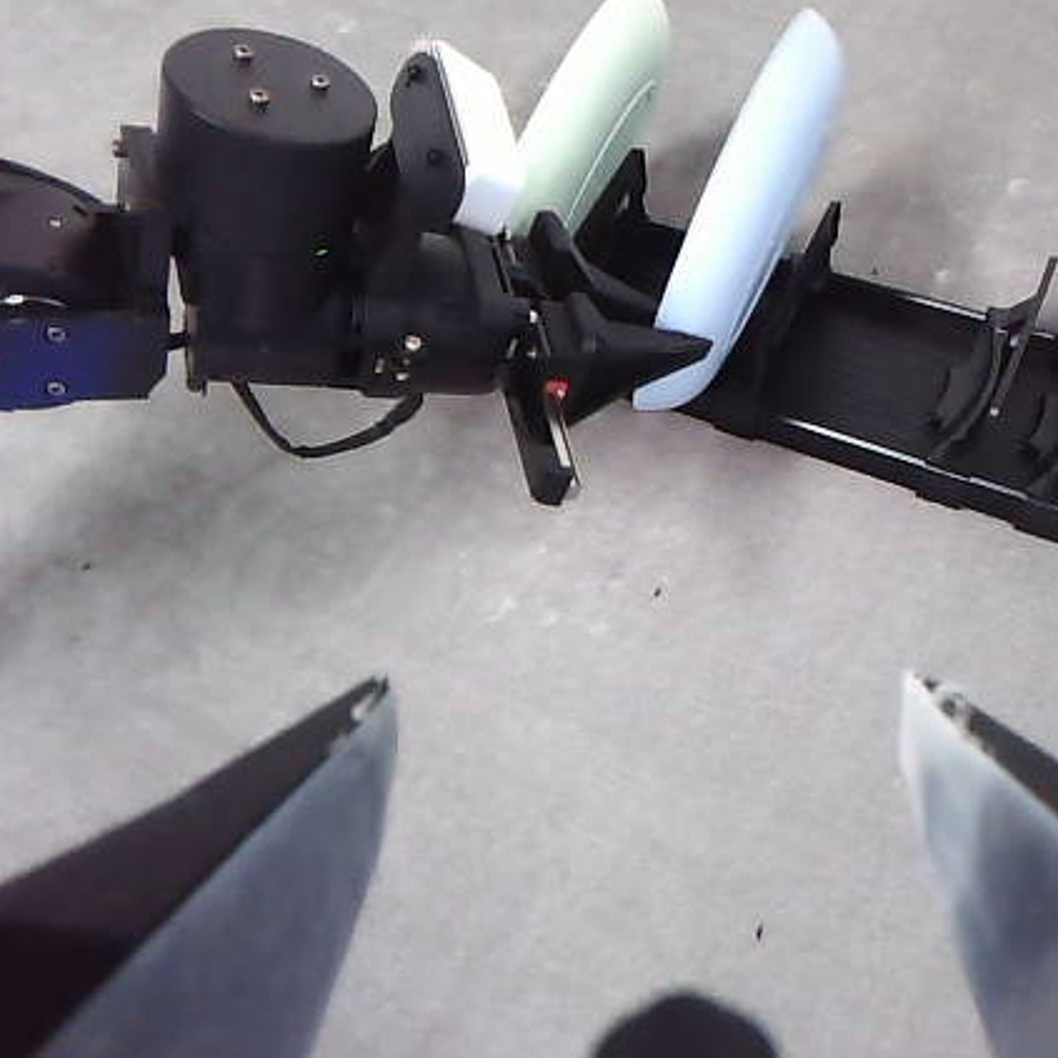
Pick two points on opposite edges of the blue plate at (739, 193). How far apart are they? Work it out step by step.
Actual span ~ 17.8 cm
Opposite edges: (667, 408), (825, 21)
Apparent span = sqrt((825 - 667)**2 + (408 - 21)**2) = 418 px
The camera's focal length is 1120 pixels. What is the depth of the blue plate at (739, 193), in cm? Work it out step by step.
Distance from the camera = focal length * actual span / apparent span = 1120 * 17.8 / 418 = 47.7 cm
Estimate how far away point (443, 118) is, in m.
0.380
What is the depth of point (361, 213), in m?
0.384
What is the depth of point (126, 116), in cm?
77.6
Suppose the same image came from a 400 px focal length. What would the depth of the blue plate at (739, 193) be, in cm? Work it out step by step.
Distance from the camera = focal length * actual span / apparent span = 400 * 17.8 / 418 = 17.0 cm
